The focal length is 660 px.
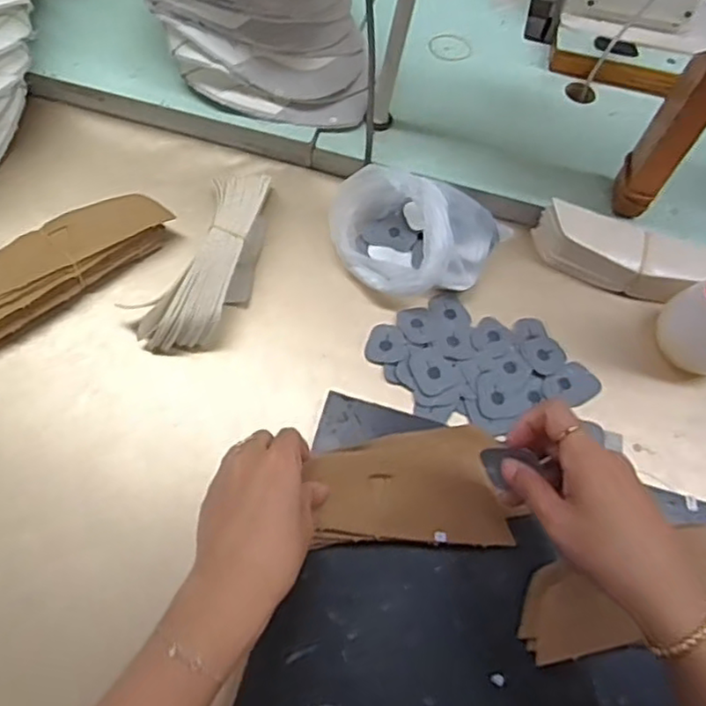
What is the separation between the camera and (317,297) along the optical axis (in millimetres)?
604

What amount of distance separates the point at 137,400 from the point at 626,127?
1.825 ft

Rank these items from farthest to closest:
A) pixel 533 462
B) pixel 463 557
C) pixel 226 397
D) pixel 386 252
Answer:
pixel 386 252
pixel 226 397
pixel 463 557
pixel 533 462

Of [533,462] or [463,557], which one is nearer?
[533,462]

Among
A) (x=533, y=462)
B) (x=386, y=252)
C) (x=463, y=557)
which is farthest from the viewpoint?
(x=386, y=252)

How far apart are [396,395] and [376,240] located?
152 mm

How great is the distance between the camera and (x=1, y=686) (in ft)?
1.548

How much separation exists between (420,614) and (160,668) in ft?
0.620

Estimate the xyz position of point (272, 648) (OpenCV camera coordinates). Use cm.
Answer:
(-5.4, 18.8, 46.8)

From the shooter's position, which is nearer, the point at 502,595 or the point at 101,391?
the point at 502,595

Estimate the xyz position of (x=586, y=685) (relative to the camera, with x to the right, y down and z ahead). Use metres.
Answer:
(0.150, 0.210, 0.481)

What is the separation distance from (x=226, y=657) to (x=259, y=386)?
23.6 centimetres

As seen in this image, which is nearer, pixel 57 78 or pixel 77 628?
pixel 77 628

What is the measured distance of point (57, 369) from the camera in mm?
554

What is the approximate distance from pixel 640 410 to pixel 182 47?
537 millimetres

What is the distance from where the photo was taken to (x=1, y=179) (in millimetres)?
617

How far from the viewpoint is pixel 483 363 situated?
0.583 meters

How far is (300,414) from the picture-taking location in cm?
56.4

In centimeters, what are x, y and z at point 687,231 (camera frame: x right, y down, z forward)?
(32.0, -12.1, 63.9)

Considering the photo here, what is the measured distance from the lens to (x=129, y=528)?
0.520 meters

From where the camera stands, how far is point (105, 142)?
2.111ft

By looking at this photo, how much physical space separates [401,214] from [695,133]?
0.257 metres

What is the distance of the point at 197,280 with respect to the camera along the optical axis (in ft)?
1.806
